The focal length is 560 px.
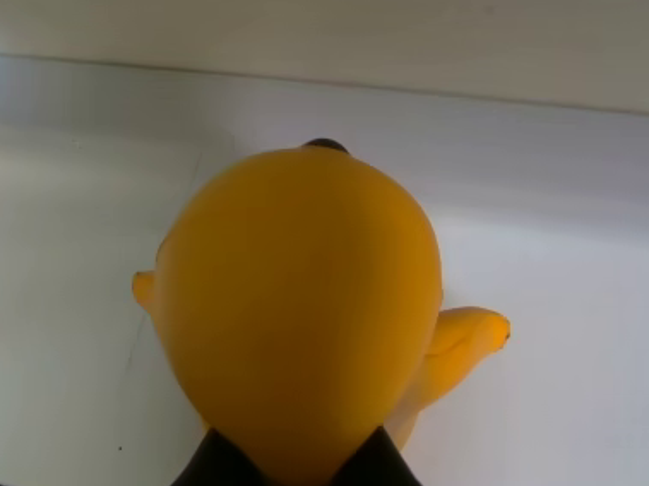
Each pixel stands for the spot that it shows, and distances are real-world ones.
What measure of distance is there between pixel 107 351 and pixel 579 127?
20.4cm

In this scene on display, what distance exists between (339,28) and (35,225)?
0.152 meters

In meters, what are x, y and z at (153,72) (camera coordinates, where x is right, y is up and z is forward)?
(-0.083, 0.082, 0.260)

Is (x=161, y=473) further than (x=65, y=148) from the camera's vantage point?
No

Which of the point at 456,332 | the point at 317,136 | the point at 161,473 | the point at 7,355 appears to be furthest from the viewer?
the point at 317,136

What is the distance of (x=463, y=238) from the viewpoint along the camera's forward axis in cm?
21.3

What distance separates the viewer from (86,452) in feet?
0.604

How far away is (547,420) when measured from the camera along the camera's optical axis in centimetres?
18.4

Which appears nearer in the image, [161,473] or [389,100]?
[161,473]

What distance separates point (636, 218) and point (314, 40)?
0.139 metres

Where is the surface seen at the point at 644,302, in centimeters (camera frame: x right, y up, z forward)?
(10.7, -2.0, 19.9)

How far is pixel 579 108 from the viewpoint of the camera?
0.237m

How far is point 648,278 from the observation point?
203 millimetres

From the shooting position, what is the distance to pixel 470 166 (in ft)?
0.743

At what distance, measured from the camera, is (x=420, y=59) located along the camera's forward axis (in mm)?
229

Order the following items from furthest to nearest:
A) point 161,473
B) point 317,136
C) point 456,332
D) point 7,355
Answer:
point 317,136, point 7,355, point 161,473, point 456,332

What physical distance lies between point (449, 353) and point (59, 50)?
0.238 metres

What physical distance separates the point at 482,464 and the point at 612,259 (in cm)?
8.6

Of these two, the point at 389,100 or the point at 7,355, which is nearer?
the point at 7,355

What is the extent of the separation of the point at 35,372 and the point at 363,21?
0.184 metres

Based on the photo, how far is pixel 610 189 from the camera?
0.219 metres

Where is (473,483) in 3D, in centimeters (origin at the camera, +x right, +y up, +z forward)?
(4.5, -7.4, 17.6)

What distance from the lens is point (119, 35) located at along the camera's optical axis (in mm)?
246
